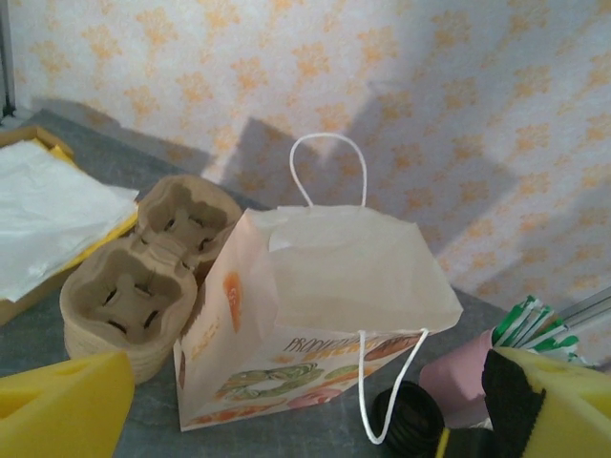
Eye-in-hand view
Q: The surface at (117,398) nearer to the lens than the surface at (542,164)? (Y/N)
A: Y
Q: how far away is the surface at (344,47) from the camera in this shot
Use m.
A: Approx. 0.521 m
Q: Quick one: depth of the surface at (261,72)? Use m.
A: Approx. 0.557 m
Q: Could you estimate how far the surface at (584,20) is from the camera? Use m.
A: Approx. 0.469 m
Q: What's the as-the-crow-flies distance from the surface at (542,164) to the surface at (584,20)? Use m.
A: Approx. 0.215 m
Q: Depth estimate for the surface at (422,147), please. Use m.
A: Approx. 0.613 m
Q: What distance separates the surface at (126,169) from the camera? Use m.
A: Approx. 0.632 m
